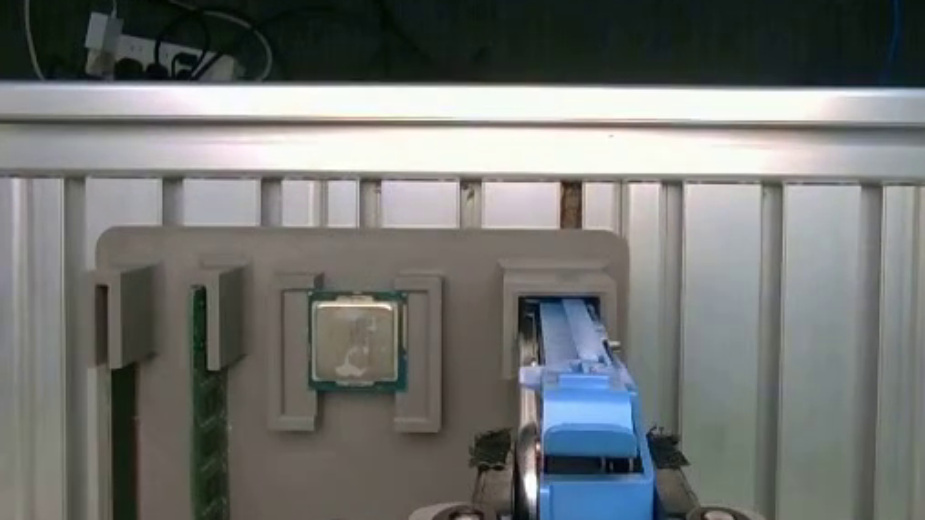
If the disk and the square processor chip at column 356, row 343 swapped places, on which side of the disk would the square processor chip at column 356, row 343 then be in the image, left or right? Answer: right
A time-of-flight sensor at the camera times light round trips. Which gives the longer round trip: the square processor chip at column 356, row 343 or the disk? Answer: the square processor chip
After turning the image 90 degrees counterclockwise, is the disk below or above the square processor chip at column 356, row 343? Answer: above
